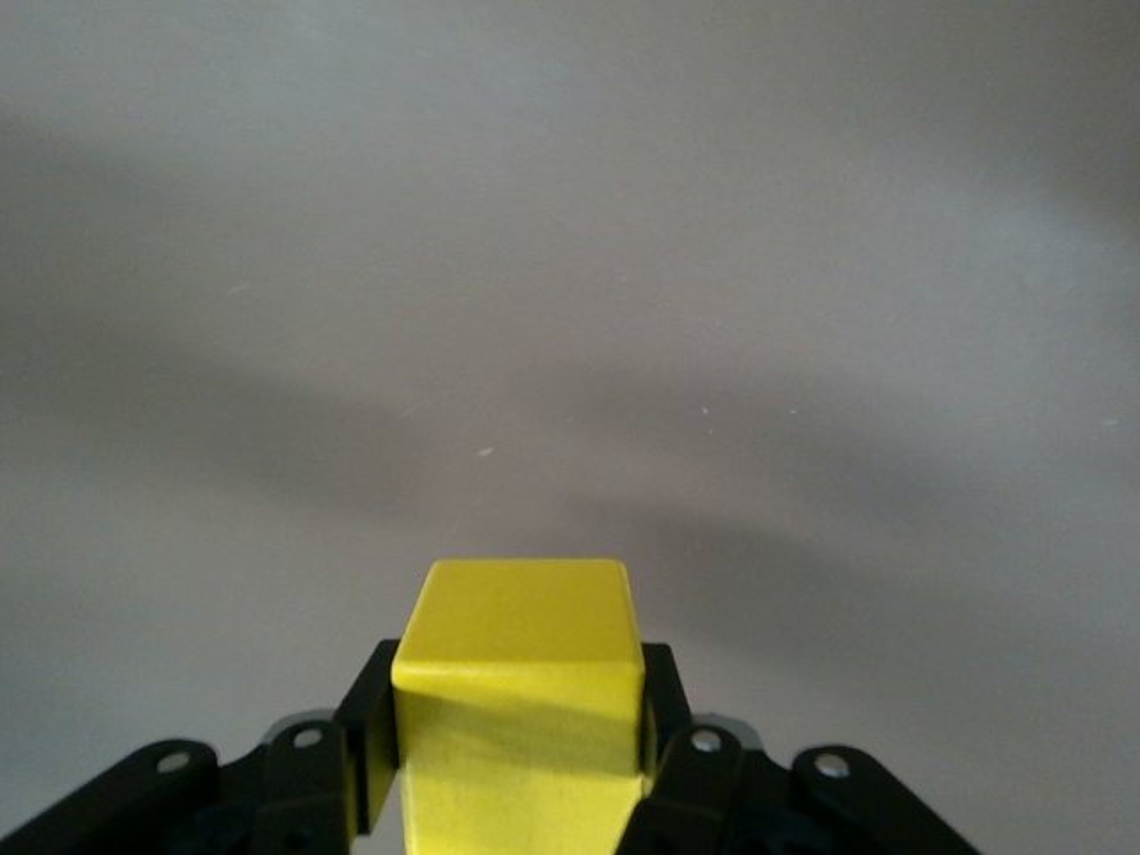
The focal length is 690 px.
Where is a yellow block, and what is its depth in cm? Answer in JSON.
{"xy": [521, 686], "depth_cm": 13.3}
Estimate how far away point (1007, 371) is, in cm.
30.3
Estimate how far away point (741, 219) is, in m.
0.29
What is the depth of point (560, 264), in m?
0.29
